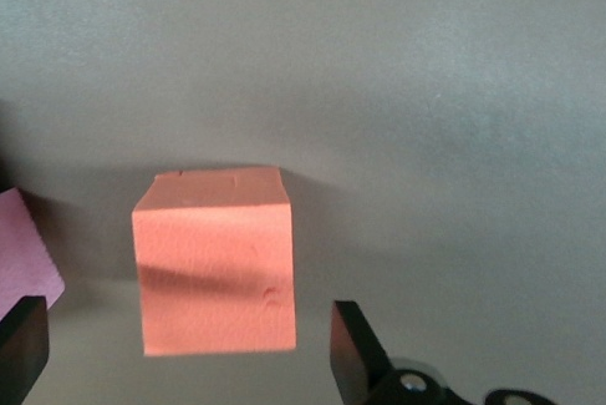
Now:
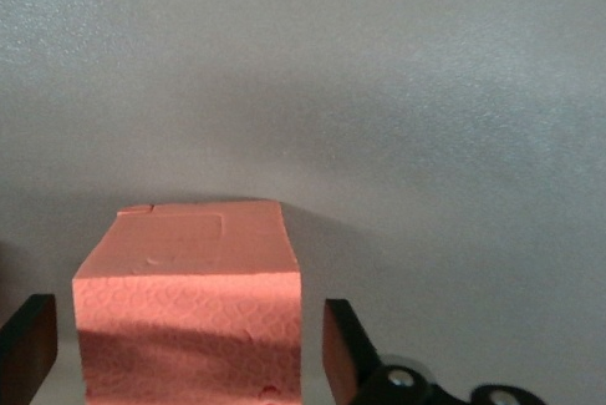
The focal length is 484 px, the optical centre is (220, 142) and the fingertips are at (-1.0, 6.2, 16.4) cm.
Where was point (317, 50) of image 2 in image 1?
[305, 50]
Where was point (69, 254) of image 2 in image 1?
[117, 212]
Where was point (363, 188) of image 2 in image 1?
[343, 156]
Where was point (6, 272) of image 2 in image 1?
[69, 226]
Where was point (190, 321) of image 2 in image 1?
[214, 240]
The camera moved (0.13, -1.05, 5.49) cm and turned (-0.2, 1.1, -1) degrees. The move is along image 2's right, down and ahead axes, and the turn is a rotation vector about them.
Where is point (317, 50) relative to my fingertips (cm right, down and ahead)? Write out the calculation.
Match in image 1: (305, 50)
Lens distortion: small
Without the rotation = (305, 50) rotated by (0.2, -1.1, 1) degrees = (297, 50)
Disparity in x = 297 - 317 = -20 px
Pixels from centre = 297 - 220 = 77 px
Depth = (focal length * move right - pixels from centre * move ahead) / disparity = (484 * 0.13 - 77 * 5.49) / (-20) = (62.92 - 422.73) / (-20) = -359.81 / (-20) = 18.0 cm
Right of the camera = (x - centre x) * depth / focal length = (317 - 220) * 18.0 / 484 = 3.6 cm
Down from the camera = (y - centre y) * depth / focal length = (50 - 142) * 18.0 / 484 = -3.4 cm
From the fingertips = (right, down, depth) - fingertips = (3.6, -3.4, 18.0) - (-1.0, 6.2, 16.4) = (4.6, -9.6, 1.6) cm
Between the fingers? no
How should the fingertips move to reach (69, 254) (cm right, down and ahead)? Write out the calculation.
Match in image 1: (117, 212)
Lens distortion: small
Without the rotation = (117, 212) rotated by (0.2, -1.1, 1) degrees = (106, 209)
Disparity in y = 209 - 254 = -45 px
Pixels from centre = 209 - 142 = 67 px
Depth = (focal length * move down - pixels from centre * move ahead) / disparity = (484 * (-1.05) - 67 * 5.49) / (-45) = (-508.2 - 367.83) / (-45) = -876.03 / (-45) = 19.5 cm
Right of the camera = (x - centre x) * depth / focal length = (69 - 220) * 19.5 / 484 = -6.1 cm
Down from the camera = (y - centre y) * depth / focal length = (254 - 142) * 19.5 / 484 = 4.5 cm
From the fingertips = (right, down, depth) - fingertips = (-6.1, 4.5, 19.5) - (-1.0, 6.2, 16.4) = (-5.1, -1.7, 3.1) cm
Between the fingers? no
